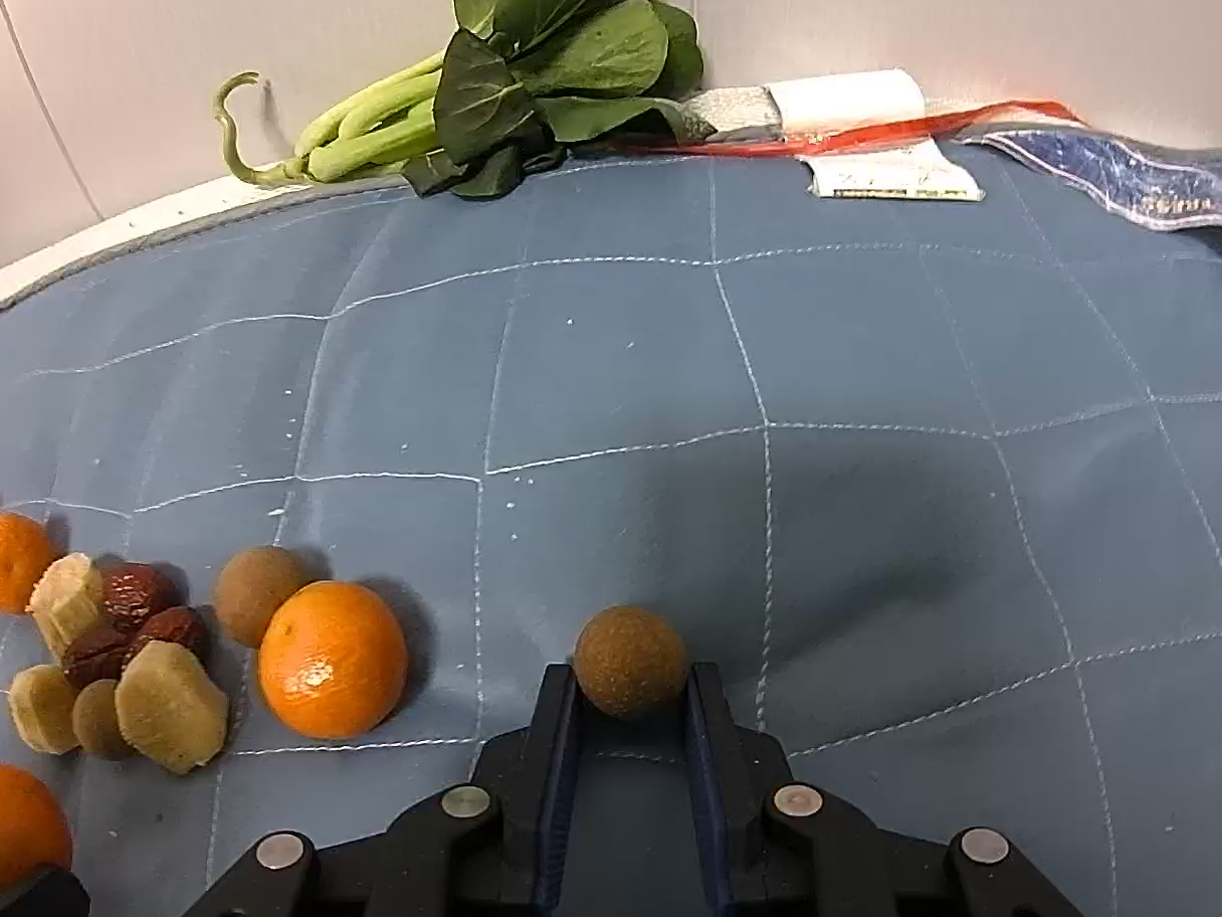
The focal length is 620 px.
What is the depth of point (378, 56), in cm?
21.9
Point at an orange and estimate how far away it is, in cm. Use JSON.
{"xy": [333, 655], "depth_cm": 11.0}
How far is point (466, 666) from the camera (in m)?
0.12
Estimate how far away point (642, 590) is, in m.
0.13
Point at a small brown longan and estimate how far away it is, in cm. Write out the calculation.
Location: (628, 660)
Opposite edges: (604, 609), (653, 708)
Span in pixels = √((653 − 604)² + (708 − 609)²) = 110 px
True span ≈ 2.1 cm
Depth = focal length × true span / span in pixels = 620 × 2.1 / 110 = 11.8 cm
